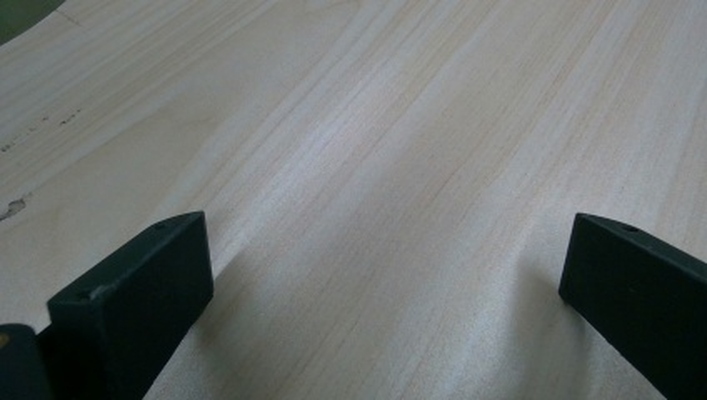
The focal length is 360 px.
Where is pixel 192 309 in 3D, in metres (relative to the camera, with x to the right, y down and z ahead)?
(-0.034, 0.023, 0.076)

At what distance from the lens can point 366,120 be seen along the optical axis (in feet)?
0.403

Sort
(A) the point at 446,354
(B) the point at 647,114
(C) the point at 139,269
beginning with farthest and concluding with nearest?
1. (B) the point at 647,114
2. (A) the point at 446,354
3. (C) the point at 139,269

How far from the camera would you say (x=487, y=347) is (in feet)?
0.299

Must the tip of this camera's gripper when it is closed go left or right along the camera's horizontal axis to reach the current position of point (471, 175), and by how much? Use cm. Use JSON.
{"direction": "right", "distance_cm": 2.7}

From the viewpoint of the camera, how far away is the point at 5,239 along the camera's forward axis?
104 mm

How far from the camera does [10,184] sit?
0.366 ft

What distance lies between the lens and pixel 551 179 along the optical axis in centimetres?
11.3

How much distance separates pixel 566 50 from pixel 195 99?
0.139 meters

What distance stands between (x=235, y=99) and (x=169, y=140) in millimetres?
26

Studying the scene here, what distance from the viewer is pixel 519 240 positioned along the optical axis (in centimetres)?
10.4

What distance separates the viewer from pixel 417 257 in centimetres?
10.1

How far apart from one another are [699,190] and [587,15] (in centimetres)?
8.2

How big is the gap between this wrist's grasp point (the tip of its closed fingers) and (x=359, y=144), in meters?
0.027

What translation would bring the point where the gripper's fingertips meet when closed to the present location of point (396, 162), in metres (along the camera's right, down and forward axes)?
(0.004, -0.019, 0.002)

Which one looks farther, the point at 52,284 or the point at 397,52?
the point at 397,52

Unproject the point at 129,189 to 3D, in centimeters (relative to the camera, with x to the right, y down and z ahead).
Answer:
(-6.9, -0.3, 11.1)

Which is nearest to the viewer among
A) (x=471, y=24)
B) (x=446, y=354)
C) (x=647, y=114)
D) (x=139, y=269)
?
(x=139, y=269)

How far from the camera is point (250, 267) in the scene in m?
0.100

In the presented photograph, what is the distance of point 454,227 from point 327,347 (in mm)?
48

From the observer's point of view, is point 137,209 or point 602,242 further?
point 137,209

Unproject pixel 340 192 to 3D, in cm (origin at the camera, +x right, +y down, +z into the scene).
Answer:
(-0.4, -0.2, 11.1)

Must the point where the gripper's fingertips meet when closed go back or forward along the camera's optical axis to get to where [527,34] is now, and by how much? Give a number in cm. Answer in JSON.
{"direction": "forward", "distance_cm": 2.9}

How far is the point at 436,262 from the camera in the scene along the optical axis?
10.1cm

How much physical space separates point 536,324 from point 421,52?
0.101 meters

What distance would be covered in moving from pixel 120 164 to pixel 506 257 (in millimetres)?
121

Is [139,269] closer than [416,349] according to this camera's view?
Yes
